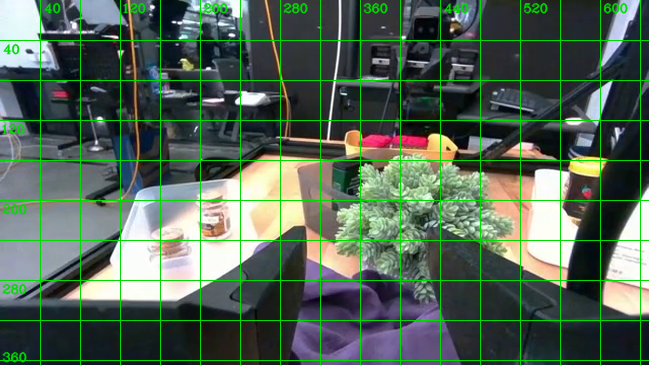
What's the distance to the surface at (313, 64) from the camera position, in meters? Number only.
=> 2.87
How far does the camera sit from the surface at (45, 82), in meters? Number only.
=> 3.41
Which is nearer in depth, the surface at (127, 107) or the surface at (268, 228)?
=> surface at (268, 228)
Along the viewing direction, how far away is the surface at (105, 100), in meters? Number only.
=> 2.08
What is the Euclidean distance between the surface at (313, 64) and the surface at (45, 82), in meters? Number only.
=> 2.90
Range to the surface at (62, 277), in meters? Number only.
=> 0.33
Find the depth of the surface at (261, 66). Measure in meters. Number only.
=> 3.14
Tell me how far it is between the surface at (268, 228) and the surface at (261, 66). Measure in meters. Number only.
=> 2.98
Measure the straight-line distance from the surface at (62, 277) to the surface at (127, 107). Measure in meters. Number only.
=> 2.22
